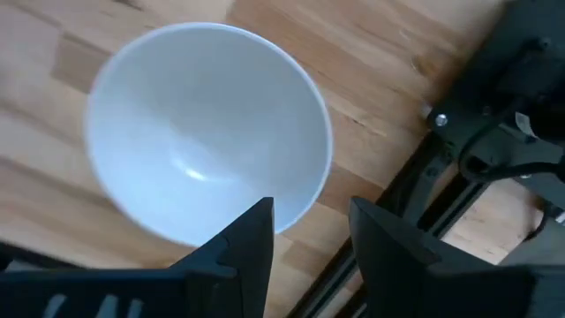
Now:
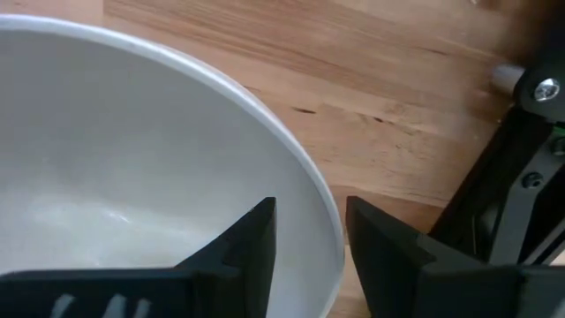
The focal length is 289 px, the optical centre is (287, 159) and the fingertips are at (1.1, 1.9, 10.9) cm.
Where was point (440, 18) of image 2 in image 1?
[397, 73]
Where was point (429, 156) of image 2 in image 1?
[380, 151]
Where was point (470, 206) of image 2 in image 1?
[398, 187]
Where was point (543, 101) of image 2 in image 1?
[439, 126]
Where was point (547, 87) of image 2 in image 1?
[441, 119]
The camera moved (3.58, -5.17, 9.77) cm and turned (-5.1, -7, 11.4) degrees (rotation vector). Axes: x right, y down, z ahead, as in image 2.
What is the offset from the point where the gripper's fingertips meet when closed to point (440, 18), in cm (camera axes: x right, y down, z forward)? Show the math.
In image 1: (397, 73)
Lens distortion: small
Corrected for the turn = (397, 73) rotated by (5.1, 7, -11.4) degrees = (420, 13)
Disparity in x = 420 − 440 = -20 px
Pixels from centre = 420 − 287 = 133 px
Depth = (focal length × move right − pixels from centre × move ahead) ÷ disparity = (289 × 3.58 − 133 × 9.77) ÷ (-20) = (1034.62 − 1299.41) ÷ (-20) = -264.79 ÷ (-20) = 13.2 cm
Right of the camera = (x − centre x) × depth ÷ focal length = (440 − 287) × 13.2 ÷ 289 = 7.0 cm
Down from the camera = (y − centre y) × depth ÷ focal length = (18 − 159) × 13.2 ÷ 289 = -6.4 cm
From the fingertips = (right, down, depth) − fingertips = (7.0, -6.4, 13.2) − (1.1, 1.9, 10.9) = (5.9, -8.3, 2.3) cm
Would closing now pinch that exact spot? no
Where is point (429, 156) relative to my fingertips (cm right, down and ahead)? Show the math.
In image 1: (380, 151)
Lens distortion: small
Corrected for the turn = (380, 151) rotated by (5.1, 7, -11.4) degrees = (415, 101)
Disparity in y = 101 − 156 = -55 px
Pixels from centre = 101 − 159 = -58 px
Depth = (focal length × move down − pixels from centre × move ahead) ÷ disparity = (289 × (-5.17) − (-58) × 9.77) ÷ (-55) = (-1494.13 − (-566.66)) ÷ (-55) = -927.47 ÷ (-55) = 16.9 cm
Right of the camera = (x − centre x) × depth ÷ focal length = (429 − 287) × 16.9 ÷ 289 = 8.3 cm
Down from the camera = (y − centre y) × depth ÷ focal length = (156 − 159) × 16.9 ÷ 289 = -0.2 cm
From the fingertips = (right, down, depth) − fingertips = (8.3, -0.2, 16.9) − (1.1, 1.9, 10.9) = (7.2, -2.1, 6.0) cm
Would closing now pinch that exact spot? no
